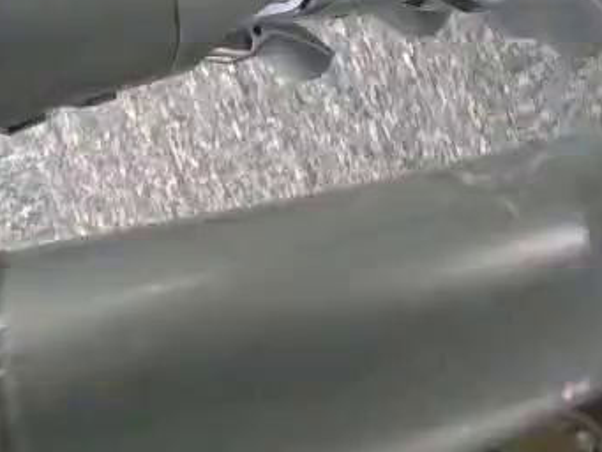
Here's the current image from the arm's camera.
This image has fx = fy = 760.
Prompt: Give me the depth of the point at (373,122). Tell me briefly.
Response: It's about 23.8 cm away.

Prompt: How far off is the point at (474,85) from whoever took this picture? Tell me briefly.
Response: Somewhere near 22.4 cm.

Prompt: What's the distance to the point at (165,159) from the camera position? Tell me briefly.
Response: Around 26.5 cm.

